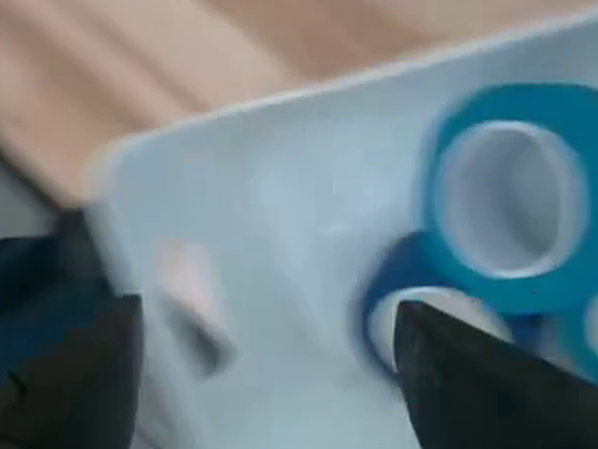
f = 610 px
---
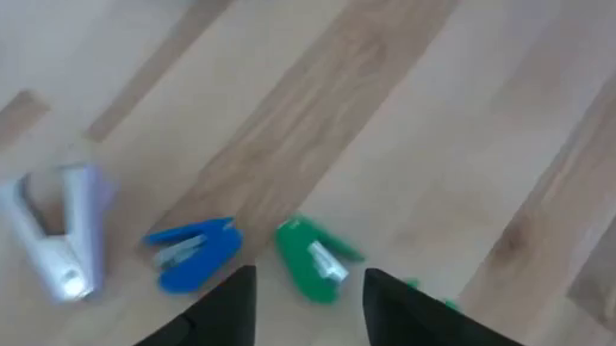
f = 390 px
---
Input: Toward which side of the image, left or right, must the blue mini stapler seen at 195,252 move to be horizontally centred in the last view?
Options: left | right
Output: right
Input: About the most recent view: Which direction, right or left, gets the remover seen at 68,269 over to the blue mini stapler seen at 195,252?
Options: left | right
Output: right
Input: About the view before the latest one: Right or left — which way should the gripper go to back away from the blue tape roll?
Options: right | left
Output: left
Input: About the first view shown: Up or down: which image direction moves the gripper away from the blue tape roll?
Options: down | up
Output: down
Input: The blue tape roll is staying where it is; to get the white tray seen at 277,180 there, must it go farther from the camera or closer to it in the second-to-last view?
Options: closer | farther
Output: closer
